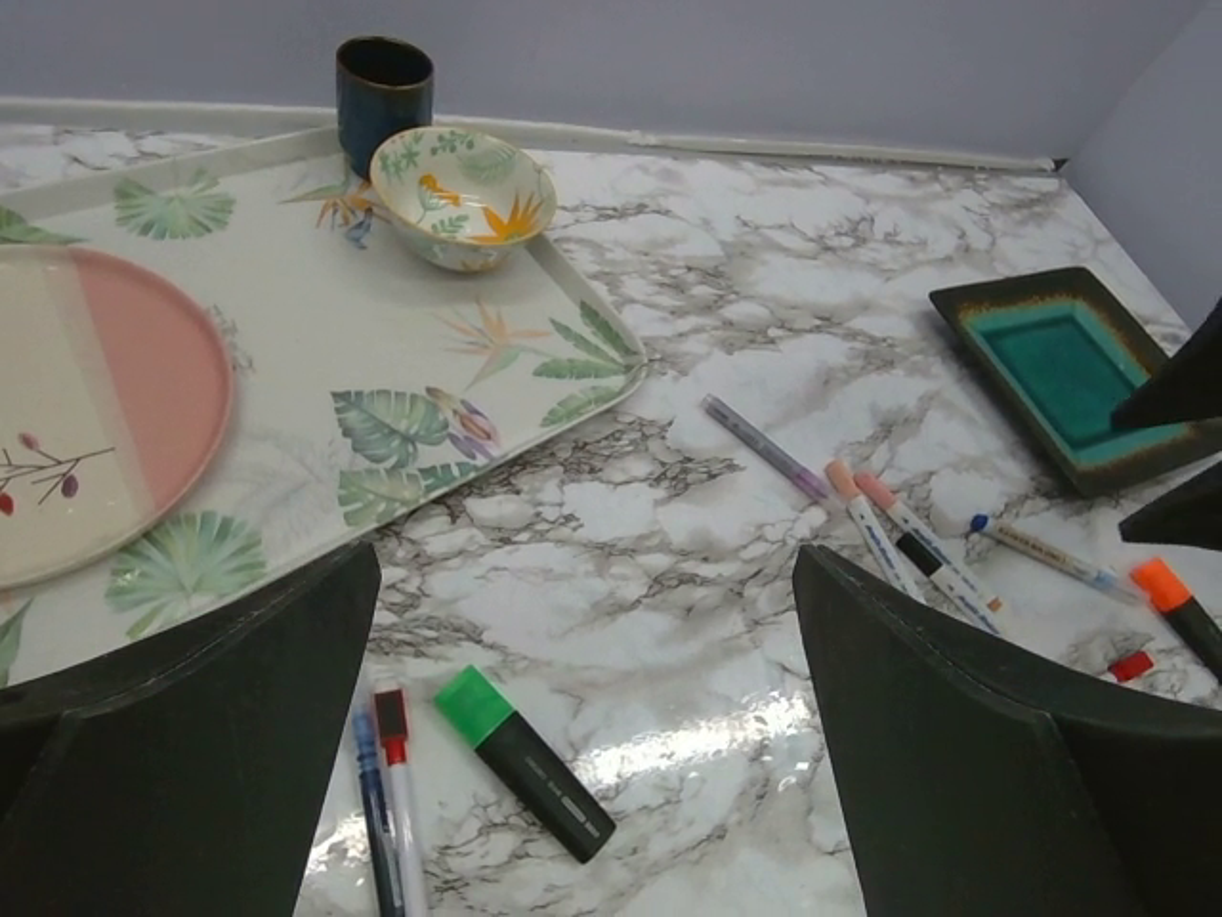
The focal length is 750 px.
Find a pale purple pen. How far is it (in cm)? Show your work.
Position in the image: (799, 476)
Edges: (703, 401), (827, 497)
Size in pixels = √((827 - 703)² + (497 - 401)²) = 157 px
True size ≈ 10.5 cm
Depth = focal length × true size / size in pixels = 750 × 10.5 / 157 = 50.2 cm
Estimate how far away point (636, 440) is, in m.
0.49
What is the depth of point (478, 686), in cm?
36.3
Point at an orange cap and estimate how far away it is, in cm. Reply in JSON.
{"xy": [1159, 583], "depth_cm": 52.0}
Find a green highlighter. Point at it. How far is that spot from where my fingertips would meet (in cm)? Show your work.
Where the fingertips would meet: pixel (583, 562), depth ≈ 14.9 cm
Green highlighter: pixel (468, 702), depth ≈ 35.9 cm
Forward = object depth - fingertip depth = 35.9 - 14.9 = 21.0 cm
Right of the fingertips ≈ -6.4 cm
Down from the fingertips ≈ 9.4 cm
Distance = √(forward² + right² + down²) = √(21.0² + (-6.4)² + 9.4²) = 23.9 cm
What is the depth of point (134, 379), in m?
0.40
